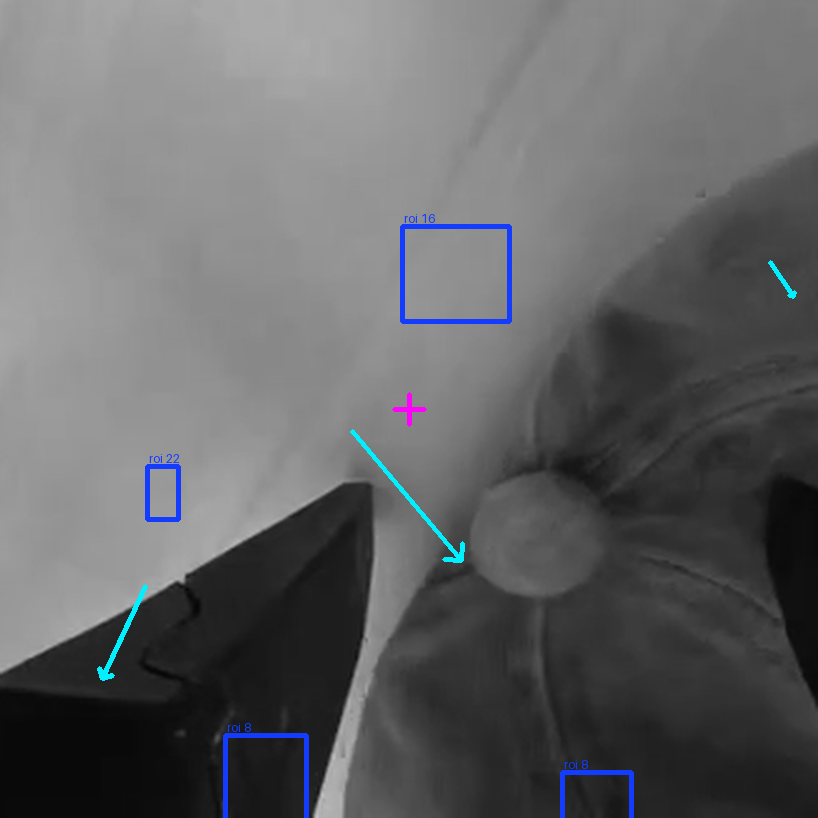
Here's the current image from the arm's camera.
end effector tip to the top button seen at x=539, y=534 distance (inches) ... 0.7
